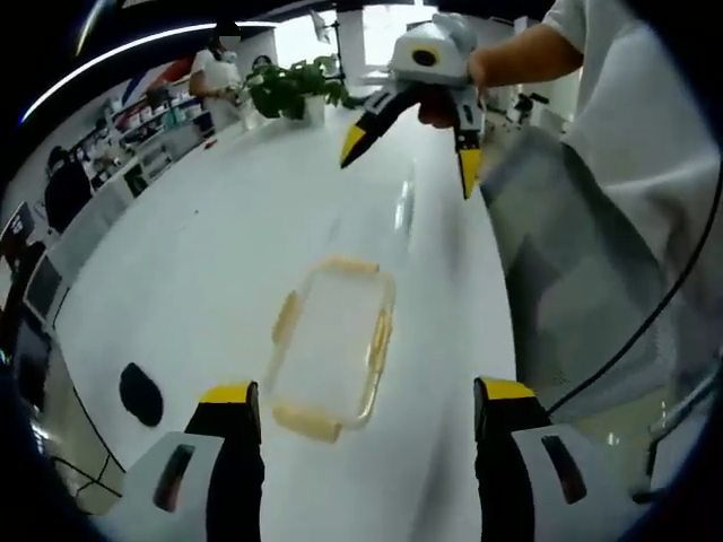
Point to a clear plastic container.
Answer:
(330, 344)

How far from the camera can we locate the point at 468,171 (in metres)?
0.208

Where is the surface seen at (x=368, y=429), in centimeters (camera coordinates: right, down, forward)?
(0.1, 14.2, 18.3)

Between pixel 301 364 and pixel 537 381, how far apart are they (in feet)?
0.814

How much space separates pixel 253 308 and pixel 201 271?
0.451 feet

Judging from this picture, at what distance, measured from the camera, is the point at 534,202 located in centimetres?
30.6

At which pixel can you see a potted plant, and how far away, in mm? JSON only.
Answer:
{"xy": [296, 88], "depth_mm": 600}

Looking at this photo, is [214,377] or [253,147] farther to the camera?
[253,147]

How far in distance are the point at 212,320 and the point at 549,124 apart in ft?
13.318

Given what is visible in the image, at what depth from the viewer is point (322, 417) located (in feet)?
0.625

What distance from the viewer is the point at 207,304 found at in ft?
0.899

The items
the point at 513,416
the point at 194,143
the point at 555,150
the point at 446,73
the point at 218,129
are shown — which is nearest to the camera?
the point at 513,416

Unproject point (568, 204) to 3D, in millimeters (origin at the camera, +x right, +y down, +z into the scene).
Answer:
(280, -93, 237)

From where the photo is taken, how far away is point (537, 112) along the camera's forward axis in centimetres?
224.0

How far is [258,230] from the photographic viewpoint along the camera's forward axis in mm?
363

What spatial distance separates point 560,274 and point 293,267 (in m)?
0.347

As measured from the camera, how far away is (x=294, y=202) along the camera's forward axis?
407mm

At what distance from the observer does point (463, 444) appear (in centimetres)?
16.5

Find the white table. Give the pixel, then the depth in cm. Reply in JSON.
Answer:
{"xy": [203, 260], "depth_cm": 32.9}

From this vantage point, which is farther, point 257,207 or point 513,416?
point 257,207

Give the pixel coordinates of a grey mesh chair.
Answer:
[565, 282]
